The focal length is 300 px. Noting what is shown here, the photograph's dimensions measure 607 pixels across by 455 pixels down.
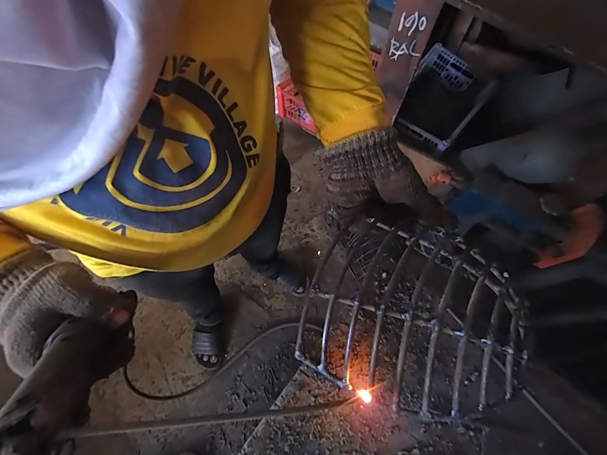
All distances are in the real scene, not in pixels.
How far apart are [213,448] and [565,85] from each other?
5.741 feet

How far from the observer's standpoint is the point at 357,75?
0.29m

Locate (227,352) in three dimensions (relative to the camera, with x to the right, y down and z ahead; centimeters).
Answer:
(-26.9, 44.7, 107.5)

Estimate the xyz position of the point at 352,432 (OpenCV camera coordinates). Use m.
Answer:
(0.042, 0.177, 0.259)

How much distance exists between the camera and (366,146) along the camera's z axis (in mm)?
294

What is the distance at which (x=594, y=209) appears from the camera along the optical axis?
0.85 m

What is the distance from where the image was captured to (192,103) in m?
0.22

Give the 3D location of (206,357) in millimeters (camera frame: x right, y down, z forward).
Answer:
(-340, 458, 1060)

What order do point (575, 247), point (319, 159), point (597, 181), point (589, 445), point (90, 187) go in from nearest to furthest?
1. point (90, 187)
2. point (589, 445)
3. point (575, 247)
4. point (597, 181)
5. point (319, 159)

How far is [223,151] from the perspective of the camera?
24.6 cm

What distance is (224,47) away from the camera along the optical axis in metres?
0.21

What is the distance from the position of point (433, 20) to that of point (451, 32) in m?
0.83

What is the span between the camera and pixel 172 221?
0.844 feet

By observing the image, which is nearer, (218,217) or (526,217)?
(218,217)

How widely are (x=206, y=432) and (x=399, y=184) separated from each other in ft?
3.48

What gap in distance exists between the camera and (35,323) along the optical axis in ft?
0.77

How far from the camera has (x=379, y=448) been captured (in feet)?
0.84

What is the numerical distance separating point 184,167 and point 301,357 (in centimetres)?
19.2

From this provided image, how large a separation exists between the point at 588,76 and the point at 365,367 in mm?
1312

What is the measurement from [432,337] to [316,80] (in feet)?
0.84

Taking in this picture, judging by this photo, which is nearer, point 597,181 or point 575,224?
point 575,224

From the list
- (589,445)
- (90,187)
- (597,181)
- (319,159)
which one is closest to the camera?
(90,187)

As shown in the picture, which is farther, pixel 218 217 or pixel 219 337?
pixel 219 337
